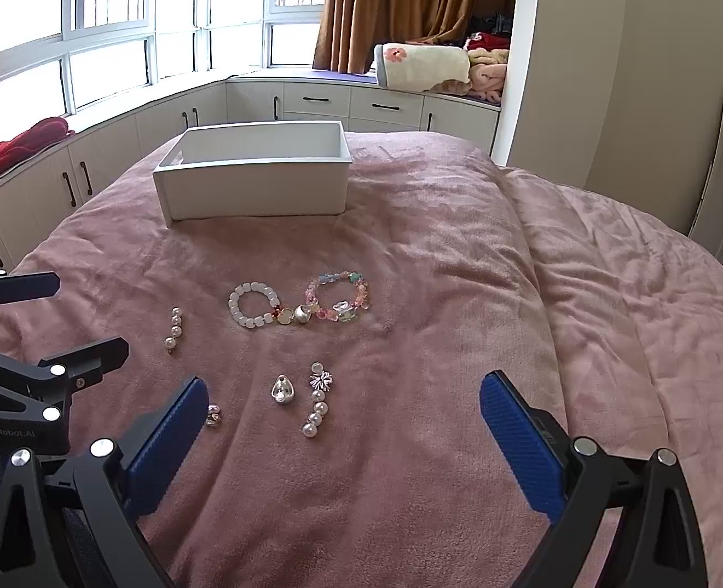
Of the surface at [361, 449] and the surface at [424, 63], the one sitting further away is the surface at [424, 63].
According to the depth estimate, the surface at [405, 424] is 25.6 cm from the camera.
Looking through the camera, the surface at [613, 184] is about 114.9 cm away.
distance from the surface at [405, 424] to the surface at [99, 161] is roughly 127.7 cm
